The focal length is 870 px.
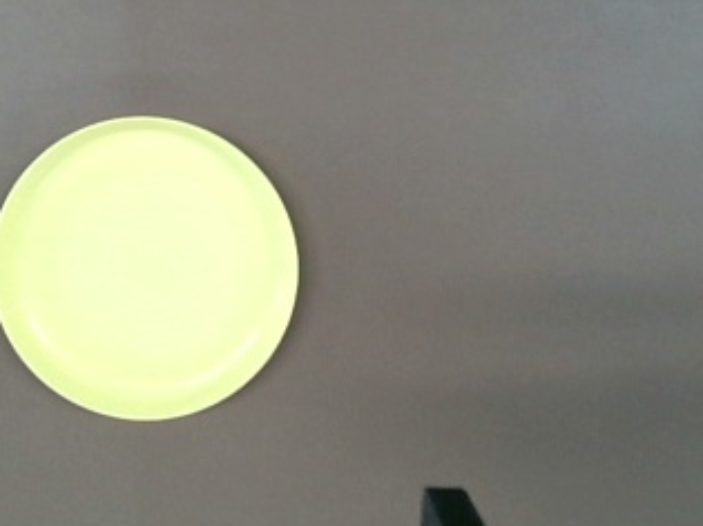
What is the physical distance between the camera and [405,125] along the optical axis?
0.532m

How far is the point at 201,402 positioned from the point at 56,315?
10.5 cm

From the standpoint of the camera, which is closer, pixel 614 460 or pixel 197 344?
pixel 197 344

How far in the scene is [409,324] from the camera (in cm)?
55.2

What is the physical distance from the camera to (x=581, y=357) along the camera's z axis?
0.567 meters

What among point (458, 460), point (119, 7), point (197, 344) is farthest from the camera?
point (458, 460)

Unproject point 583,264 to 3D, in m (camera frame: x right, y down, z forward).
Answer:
(0.141, 0.000, 0.558)

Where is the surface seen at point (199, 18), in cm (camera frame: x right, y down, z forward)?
(-9.2, -14.8, 50.7)

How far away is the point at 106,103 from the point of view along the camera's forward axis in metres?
0.509

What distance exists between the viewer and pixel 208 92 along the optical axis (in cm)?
51.5

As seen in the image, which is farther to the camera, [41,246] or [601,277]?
[601,277]

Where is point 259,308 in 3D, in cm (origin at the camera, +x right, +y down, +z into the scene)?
(-5.7, 2.8, 53.1)

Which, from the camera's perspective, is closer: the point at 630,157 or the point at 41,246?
the point at 41,246

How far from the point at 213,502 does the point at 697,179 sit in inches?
14.26

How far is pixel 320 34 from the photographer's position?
517 mm

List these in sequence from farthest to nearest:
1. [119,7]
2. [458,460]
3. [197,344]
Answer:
[458,460] → [197,344] → [119,7]

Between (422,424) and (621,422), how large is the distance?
12.4cm

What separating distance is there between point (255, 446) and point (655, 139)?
1.022ft

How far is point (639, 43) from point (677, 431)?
0.798ft

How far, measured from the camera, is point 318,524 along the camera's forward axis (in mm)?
566

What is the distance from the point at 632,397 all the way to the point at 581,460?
5.1cm

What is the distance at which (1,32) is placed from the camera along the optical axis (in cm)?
49.5

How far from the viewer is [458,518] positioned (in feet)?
0.457
